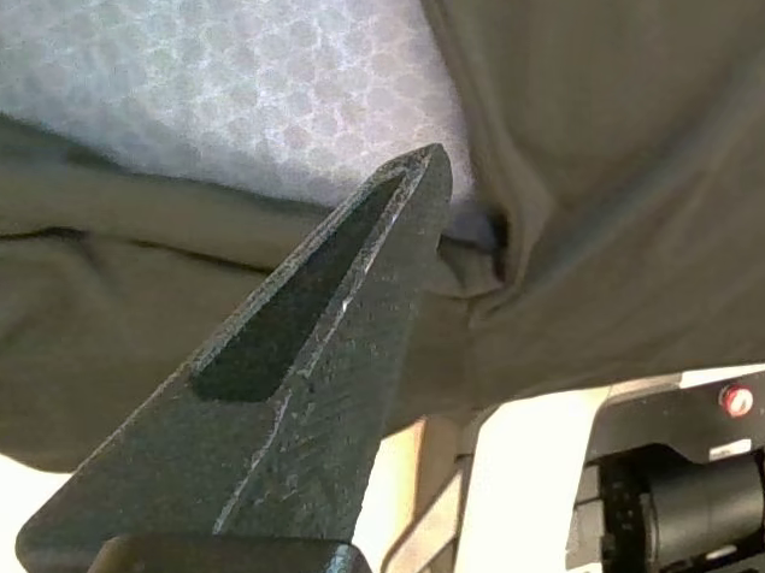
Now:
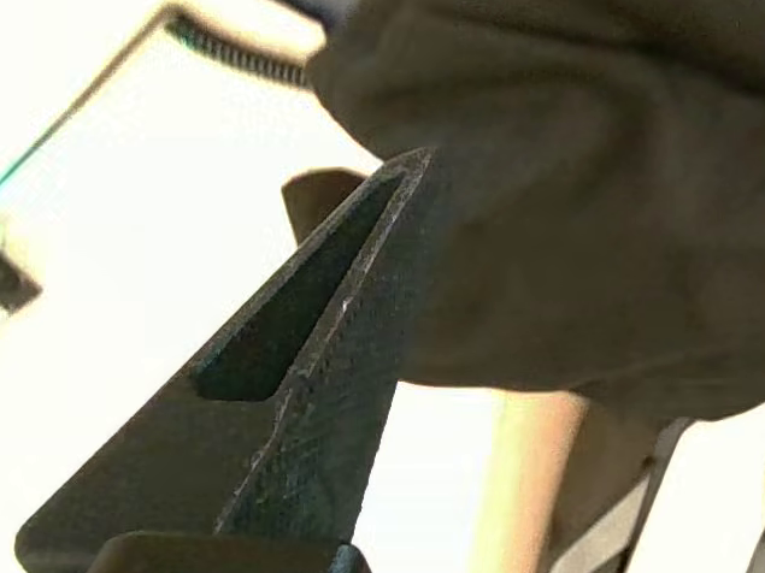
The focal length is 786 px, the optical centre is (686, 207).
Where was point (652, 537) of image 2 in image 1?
[473, 524]
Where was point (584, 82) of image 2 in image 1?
[15, 269]
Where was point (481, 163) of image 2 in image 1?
out of view
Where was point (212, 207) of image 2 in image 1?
hidden
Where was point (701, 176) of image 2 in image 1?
[136, 314]
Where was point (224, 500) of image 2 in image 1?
on the gripper
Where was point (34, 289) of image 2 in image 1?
out of view
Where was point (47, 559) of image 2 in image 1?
on the gripper
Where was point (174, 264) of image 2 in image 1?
out of view
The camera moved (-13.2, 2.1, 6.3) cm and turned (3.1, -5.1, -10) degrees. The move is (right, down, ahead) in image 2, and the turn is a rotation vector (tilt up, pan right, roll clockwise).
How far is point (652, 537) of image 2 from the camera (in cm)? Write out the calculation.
In image 1: (473, 524)
Lens distortion: small
With the camera's turn undone = (473, 524) rotated by (-3.1, 5.1, 10) degrees = (487, 530)
Shift in x = 487 - 652 = -165 px
Pixels from centre = 487 - 686 = -199 px
Depth = (focal length * move right - pixels from centre * move ahead) / shift = (786 * (-13.2) - (-199) * 6.3) / (-165) = (-10375.2 - (-1253.7)) / (-165) = -9121.5 / (-165) = 55.3 cm
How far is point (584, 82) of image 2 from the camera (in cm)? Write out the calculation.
In image 1: (15, 269)
Lens distortion: too large to triangulate
Depth ≈ 14.3 cm
